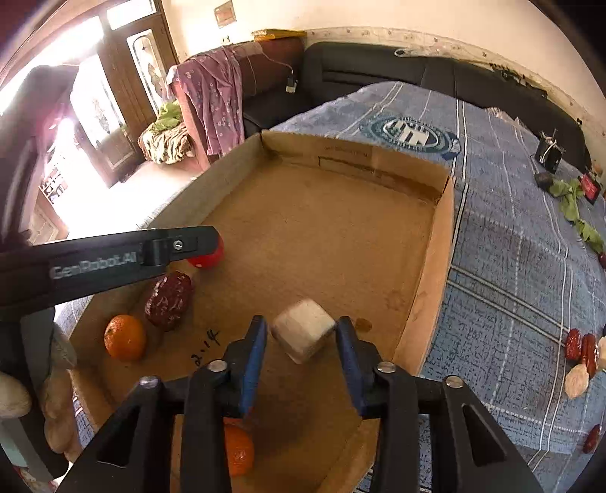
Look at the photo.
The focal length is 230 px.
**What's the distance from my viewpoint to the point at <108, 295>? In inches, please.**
5.6 in.

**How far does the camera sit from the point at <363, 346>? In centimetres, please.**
8.8 cm.

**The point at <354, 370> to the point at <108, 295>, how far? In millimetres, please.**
187 mm.

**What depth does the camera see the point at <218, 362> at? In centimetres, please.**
7.7 cm.

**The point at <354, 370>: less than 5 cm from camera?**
No.

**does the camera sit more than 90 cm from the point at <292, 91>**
Yes.

